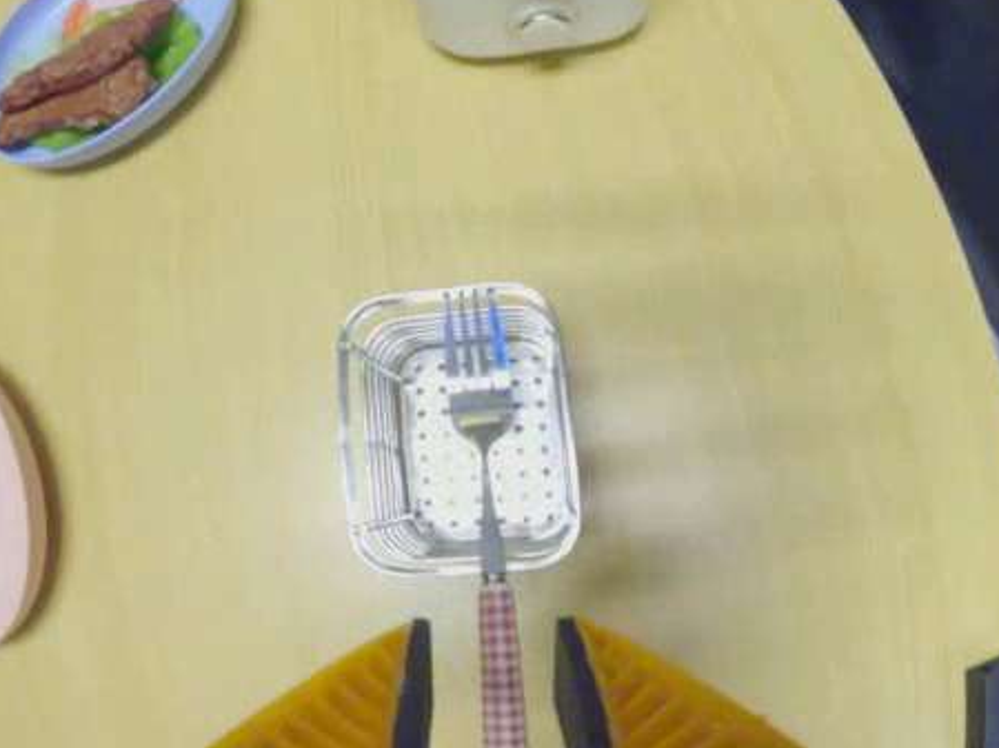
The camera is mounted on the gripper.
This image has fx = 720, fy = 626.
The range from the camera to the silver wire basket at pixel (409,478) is 0.298 m.
